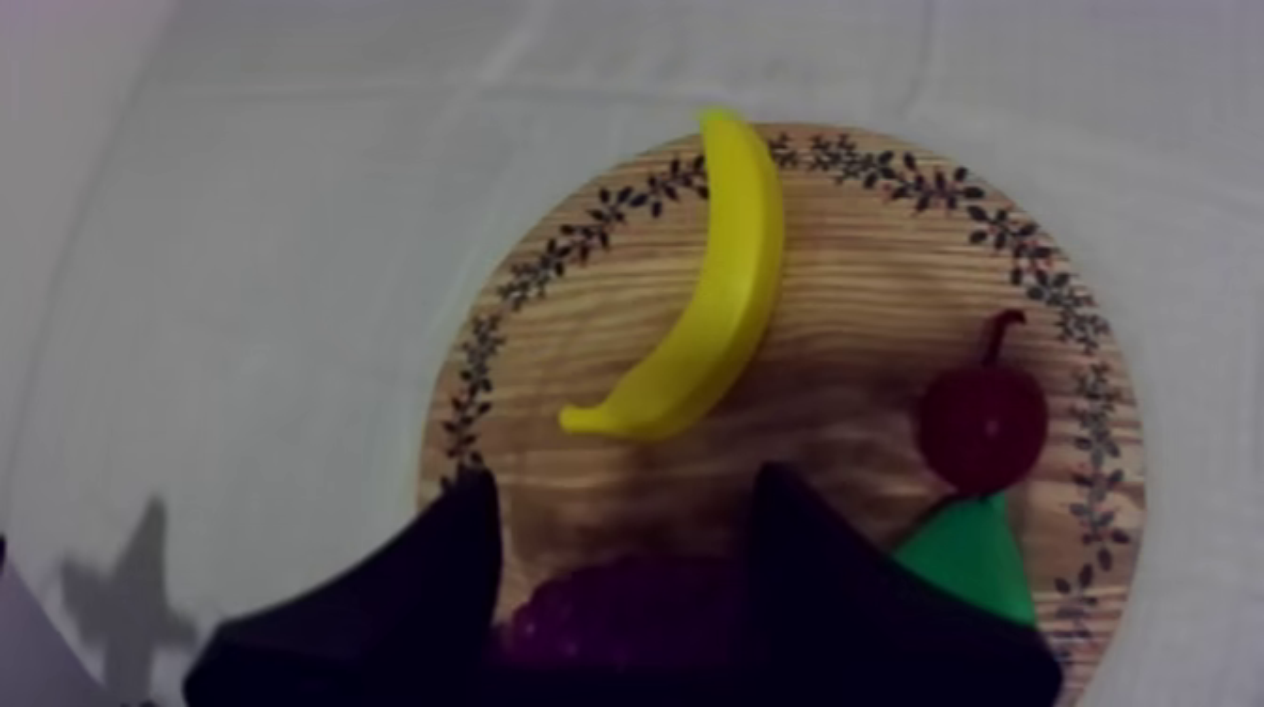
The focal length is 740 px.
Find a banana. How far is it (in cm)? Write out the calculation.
Location: (674, 386)
Endpoints: (630, 438), (767, 149)
Apparent size = √((767 - 630)² + (438 - 149)²) = 320 px
Actual size ≈ 12.9 cm
Depth = focal length · actual size / apparent size = 740 · 12.9 / 320 = 29.8 cm
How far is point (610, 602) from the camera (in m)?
0.25
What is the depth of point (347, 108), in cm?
42.7
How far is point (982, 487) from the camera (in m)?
0.24
